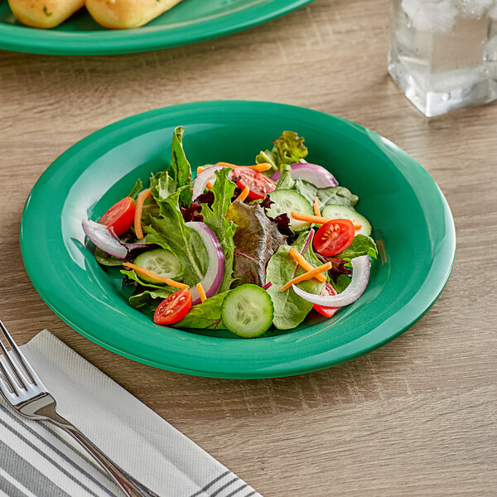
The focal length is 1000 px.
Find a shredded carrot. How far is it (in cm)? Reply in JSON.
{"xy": [317, 219], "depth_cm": 57.0}
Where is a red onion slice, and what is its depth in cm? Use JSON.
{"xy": [214, 262], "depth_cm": 55.2}
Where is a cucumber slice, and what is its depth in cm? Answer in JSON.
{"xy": [248, 311], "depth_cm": 52.3}
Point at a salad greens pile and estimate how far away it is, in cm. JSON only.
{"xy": [238, 241], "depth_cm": 56.3}
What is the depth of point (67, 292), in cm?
53.5
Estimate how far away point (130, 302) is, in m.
0.55
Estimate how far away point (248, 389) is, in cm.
52.0
